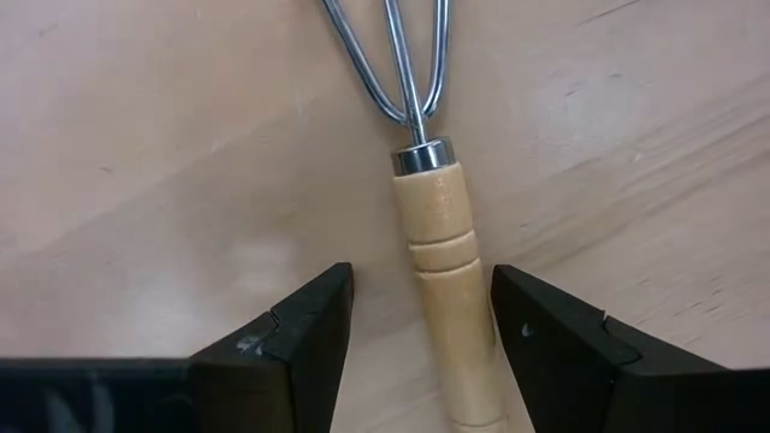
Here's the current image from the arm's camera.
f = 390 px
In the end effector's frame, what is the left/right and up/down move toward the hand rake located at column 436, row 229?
Right by 2 mm / up by 21 mm.

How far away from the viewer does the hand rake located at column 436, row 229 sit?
About 95 mm.

